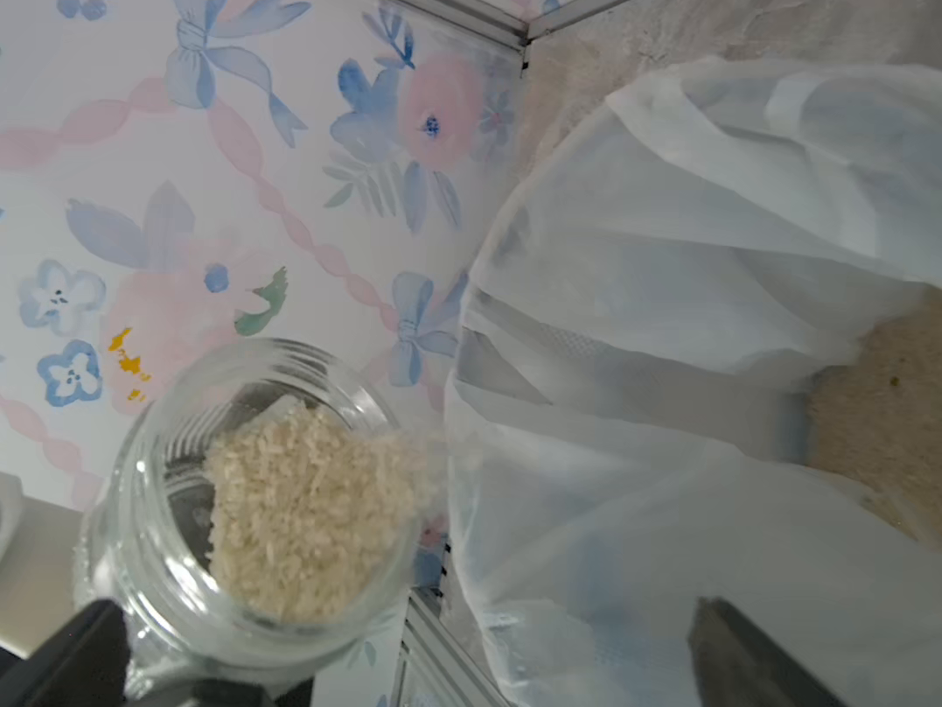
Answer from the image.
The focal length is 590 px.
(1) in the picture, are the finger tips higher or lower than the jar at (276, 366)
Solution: lower
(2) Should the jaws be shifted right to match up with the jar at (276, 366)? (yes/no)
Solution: no
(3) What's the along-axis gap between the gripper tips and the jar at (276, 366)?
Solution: 0.077 m
